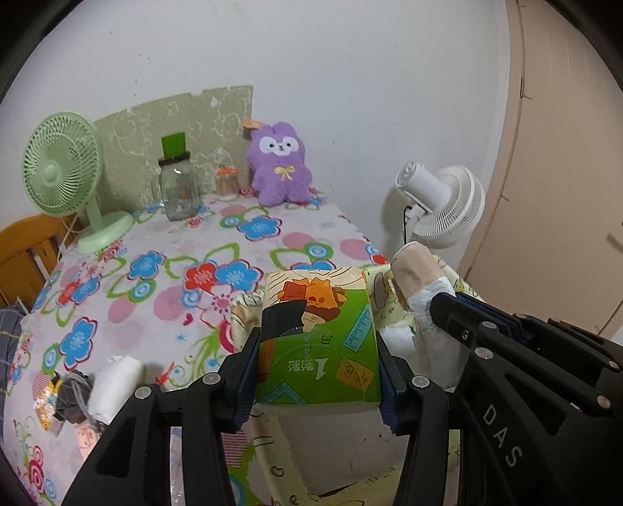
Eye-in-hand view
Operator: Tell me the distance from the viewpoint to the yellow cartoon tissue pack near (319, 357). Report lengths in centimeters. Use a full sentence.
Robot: The z-distance from the camera to the yellow cartoon tissue pack near (319, 357) is 9.2 cm.
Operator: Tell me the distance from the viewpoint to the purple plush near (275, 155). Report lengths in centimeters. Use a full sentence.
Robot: The z-distance from the camera to the purple plush near (275, 155) is 47.9 cm.
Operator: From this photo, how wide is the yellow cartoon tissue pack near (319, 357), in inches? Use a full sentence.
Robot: The estimated width of the yellow cartoon tissue pack near (319, 357) is 2.0 in.
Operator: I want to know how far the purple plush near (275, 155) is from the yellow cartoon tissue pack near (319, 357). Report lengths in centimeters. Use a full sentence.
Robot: A straight line from the purple plush near (275, 155) to the yellow cartoon tissue pack near (319, 357) would be 49.2 cm long.
